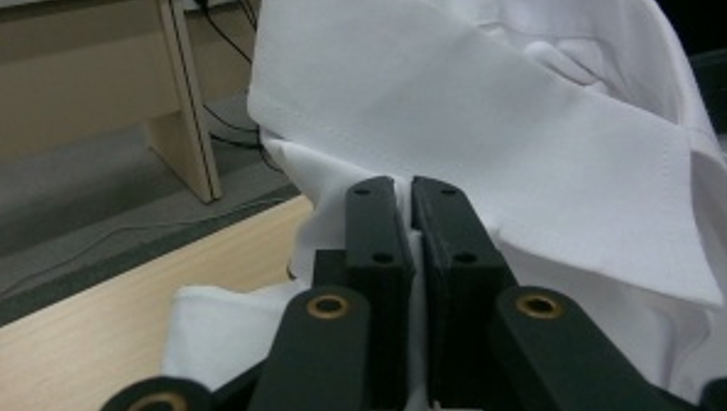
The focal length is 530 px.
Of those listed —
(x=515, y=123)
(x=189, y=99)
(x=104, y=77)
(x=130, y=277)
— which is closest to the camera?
(x=515, y=123)

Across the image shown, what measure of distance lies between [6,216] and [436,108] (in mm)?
1938

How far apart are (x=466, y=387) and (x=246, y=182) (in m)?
1.776

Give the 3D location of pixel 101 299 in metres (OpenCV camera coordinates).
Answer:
(-0.167, 0.060, 0.337)

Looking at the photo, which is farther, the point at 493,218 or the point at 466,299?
the point at 493,218

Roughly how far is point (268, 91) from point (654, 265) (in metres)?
0.092

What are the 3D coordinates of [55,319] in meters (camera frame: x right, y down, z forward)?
(-0.189, 0.070, 0.324)

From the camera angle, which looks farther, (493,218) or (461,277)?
(493,218)

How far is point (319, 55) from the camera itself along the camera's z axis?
13.2 cm

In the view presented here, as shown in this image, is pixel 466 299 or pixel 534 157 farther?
pixel 534 157

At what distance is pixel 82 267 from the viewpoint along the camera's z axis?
1.445 metres

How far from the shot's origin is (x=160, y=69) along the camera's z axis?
1422mm

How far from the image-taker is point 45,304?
1.325m

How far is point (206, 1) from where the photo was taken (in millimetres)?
1394

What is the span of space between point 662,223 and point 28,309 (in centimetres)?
152.5

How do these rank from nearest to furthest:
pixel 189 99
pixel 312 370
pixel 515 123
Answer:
pixel 312 370 → pixel 515 123 → pixel 189 99

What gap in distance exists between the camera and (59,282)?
1396mm

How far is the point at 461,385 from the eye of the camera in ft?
0.263

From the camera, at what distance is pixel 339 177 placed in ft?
0.354

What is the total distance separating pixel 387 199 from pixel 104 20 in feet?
4.666

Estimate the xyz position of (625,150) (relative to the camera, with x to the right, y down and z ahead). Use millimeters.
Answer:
(57, -12, 116)

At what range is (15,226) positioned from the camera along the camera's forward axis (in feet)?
5.350
